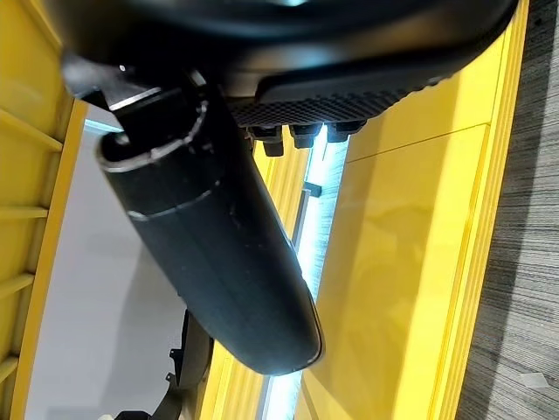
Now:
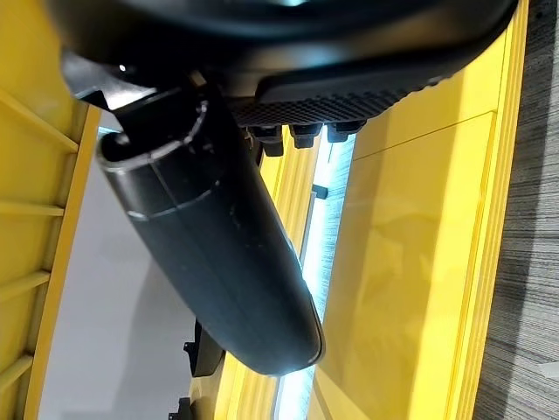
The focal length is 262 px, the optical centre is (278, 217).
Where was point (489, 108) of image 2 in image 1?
[483, 120]
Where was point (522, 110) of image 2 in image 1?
[517, 119]
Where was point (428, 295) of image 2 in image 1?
[415, 304]
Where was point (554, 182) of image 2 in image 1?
[544, 194]
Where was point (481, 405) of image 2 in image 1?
[463, 410]
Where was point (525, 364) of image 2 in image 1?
[507, 373]
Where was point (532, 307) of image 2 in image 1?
[516, 318]
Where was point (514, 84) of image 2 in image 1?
[509, 94]
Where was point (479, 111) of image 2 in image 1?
[472, 122]
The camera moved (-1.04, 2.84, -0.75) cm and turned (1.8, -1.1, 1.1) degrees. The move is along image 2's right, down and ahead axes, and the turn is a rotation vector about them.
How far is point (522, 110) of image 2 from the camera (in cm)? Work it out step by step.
Same point in image 1: (517, 119)
Lens distortion: small
Corrected for the turn = (517, 119) rotated by (-1.8, 1.1, -1.1) degrees = (522, 122)
Parallax in y = 122 − 110 = 12 px
Pixels from centre = 122 − 217 = -95 px
Depth = (focal length × move down − pixels from centre × move ahead) ÷ parallax = (262 × 2.84 − (-95) × (-0.75)) ÷ 12 = (744.08 − 71.25) ÷ 12 = 672.83 ÷ 12 = 56.1 cm
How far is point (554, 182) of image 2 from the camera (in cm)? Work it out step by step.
Same point in image 1: (544, 194)
Lens distortion: small
Corrected for the turn = (544, 194) rotated by (-1.8, 1.1, -1.1) degrees = (553, 197)
Parallax in y = 197 − 182 = 15 px
Pixels from centre = 197 − 217 = -20 px
Depth = (focal length × move down − pixels from centre × move ahead) ÷ parallax = (262 × 2.84 − (-20) × (-0.75)) ÷ 15 = (744.08 − 15) ÷ 15 = 729.08 ÷ 15 = 48.6 cm
